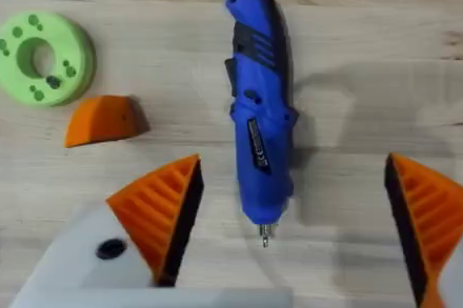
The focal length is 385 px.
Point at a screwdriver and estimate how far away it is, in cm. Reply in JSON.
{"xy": [262, 121], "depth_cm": 32.9}
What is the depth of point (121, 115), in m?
0.342
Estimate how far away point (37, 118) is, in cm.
38.1
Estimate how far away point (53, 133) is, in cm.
38.2
